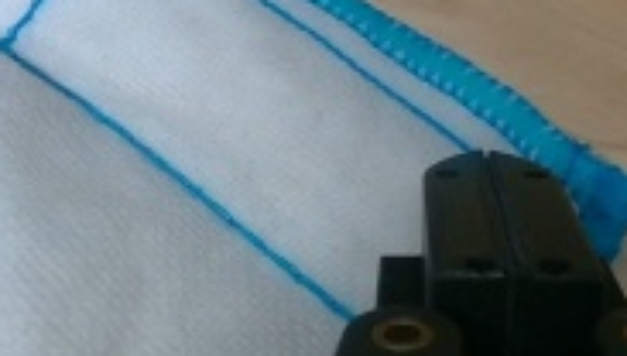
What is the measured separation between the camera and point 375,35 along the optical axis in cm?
12.5

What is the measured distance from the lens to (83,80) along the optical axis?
0.128 meters

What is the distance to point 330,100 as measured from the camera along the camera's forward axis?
122 millimetres

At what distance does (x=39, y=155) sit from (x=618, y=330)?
3.67 inches

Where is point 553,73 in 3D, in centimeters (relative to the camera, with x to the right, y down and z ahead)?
(4.0, -1.7, 11.9)

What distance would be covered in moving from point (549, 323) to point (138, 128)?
2.97 inches

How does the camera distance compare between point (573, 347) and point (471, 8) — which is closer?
point (573, 347)

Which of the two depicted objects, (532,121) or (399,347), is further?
(532,121)

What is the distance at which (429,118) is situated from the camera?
0.119 m

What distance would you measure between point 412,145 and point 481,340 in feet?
0.155

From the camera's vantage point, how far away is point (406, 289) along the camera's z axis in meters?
0.086

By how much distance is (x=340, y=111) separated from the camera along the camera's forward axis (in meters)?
0.121

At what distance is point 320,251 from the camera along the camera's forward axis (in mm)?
115

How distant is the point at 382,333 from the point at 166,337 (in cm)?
5.1

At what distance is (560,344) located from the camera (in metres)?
0.075

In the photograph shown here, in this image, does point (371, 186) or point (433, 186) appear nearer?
point (433, 186)

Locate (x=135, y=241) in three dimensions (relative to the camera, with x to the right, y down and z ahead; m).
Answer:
(-0.027, 0.010, 0.119)

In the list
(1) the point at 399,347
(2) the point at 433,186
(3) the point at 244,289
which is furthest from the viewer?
(3) the point at 244,289

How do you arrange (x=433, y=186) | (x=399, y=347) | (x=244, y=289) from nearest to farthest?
(x=399, y=347), (x=433, y=186), (x=244, y=289)

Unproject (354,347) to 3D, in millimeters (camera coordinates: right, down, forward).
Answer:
(4, 16, 70)

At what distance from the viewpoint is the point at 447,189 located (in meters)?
0.090

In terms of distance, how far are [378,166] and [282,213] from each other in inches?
0.66

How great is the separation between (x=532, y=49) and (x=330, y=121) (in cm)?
3.6
